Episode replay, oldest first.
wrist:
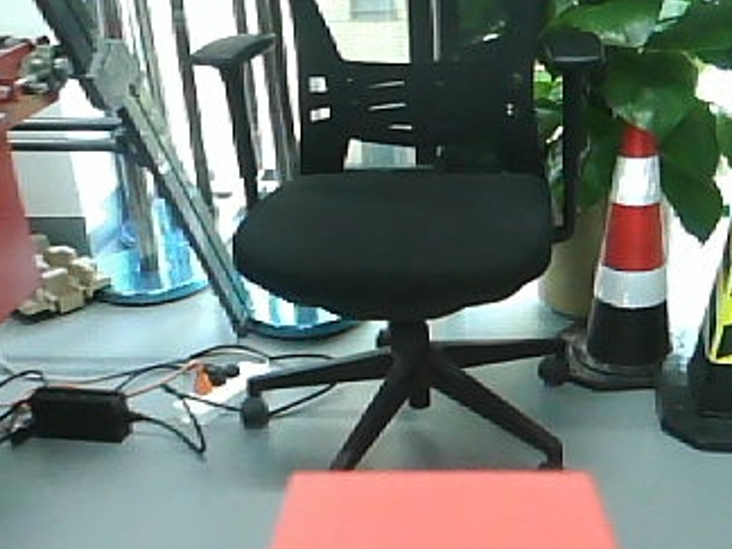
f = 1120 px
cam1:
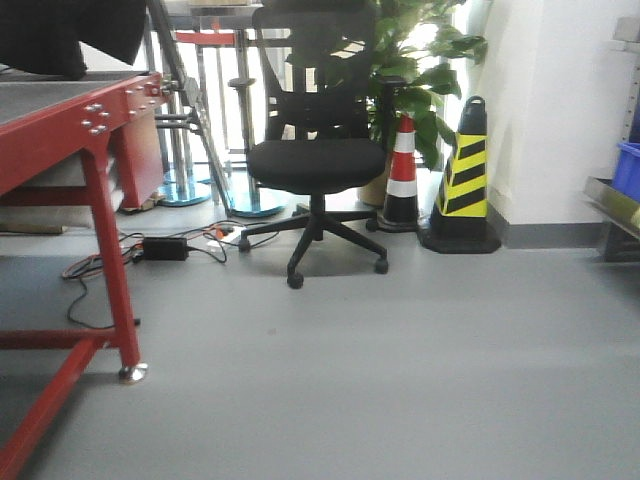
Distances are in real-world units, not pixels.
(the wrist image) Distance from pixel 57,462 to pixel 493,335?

~0.91 meters

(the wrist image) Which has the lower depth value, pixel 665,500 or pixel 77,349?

Pixel 665,500

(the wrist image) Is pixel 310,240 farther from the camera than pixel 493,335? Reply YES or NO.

NO

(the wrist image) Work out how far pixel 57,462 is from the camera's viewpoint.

~2.04 meters

